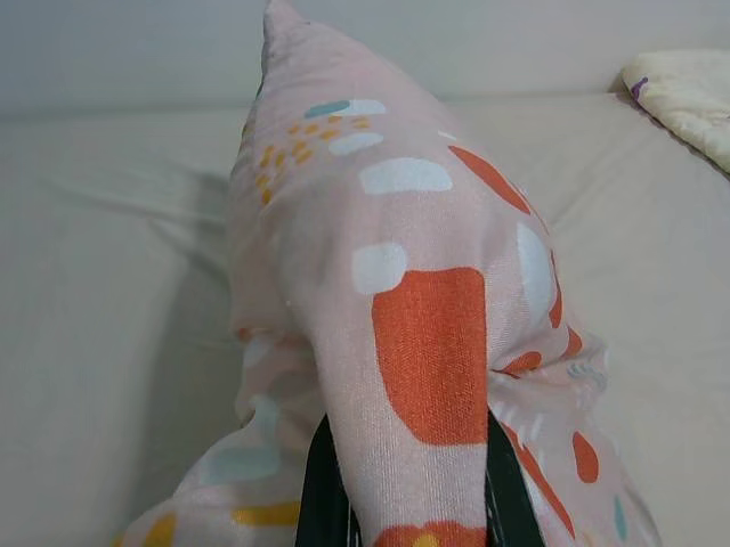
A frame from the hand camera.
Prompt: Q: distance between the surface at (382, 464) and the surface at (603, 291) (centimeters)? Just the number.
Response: 58.9

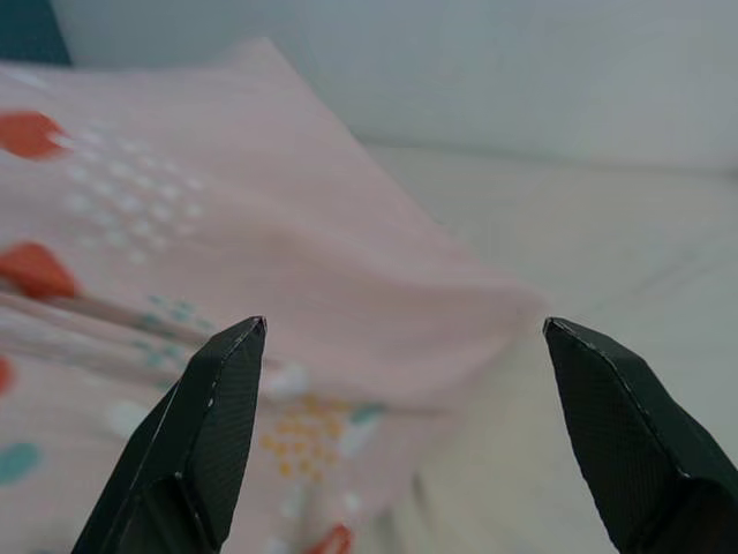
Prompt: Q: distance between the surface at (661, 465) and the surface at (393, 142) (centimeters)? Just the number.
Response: 87.3

